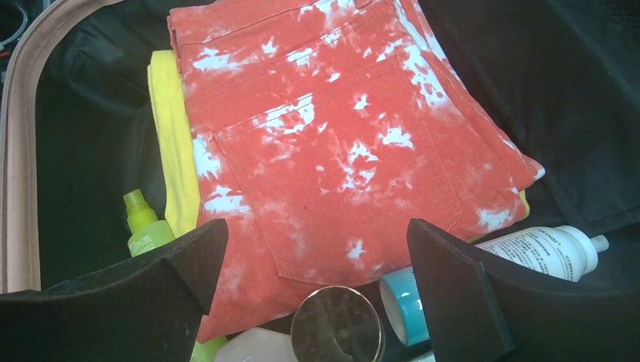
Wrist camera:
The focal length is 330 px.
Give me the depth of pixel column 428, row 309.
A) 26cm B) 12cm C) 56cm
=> B
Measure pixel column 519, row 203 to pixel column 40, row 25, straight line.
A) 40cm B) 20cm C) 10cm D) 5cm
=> A
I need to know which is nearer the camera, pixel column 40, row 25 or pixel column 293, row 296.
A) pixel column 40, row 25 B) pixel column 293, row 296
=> B
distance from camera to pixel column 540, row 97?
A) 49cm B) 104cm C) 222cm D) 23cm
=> D
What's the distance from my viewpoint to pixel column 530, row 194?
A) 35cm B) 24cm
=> B
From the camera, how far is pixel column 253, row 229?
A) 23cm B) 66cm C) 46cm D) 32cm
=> A
